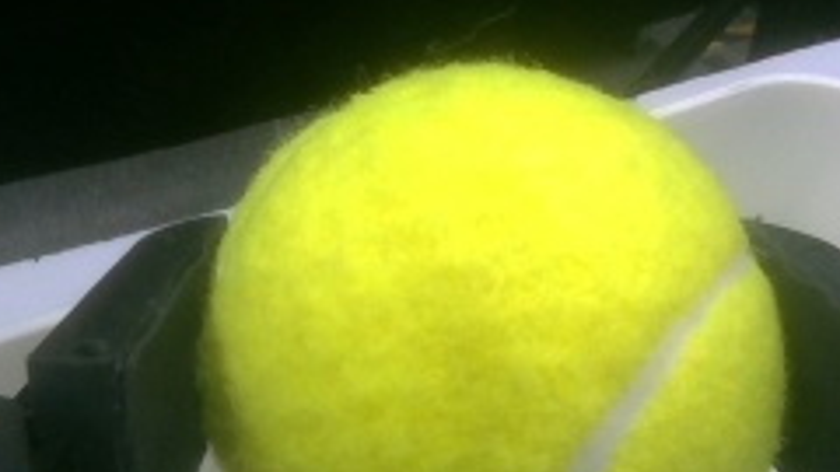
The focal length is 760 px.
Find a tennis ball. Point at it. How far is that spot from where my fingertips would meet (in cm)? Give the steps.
Where the fingertips would meet: at (464, 257), depth: about 11.2 cm
Tennis ball: at (491, 347), depth: about 6.9 cm
Forward = object depth - fingertip depth = 6.9 - 11.2 = -4.3 cm
Right of the fingertips: about -0.1 cm
Down from the fingertips: about 0.6 cm
Distance = sqrt(forward^2 + right^2 + down^2) = sqrt((-4.3)^2 + (-0.1)^2 + 0.6^2) = 4.3 cm
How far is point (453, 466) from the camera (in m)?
0.070
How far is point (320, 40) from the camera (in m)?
1.151
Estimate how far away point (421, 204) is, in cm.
7.1
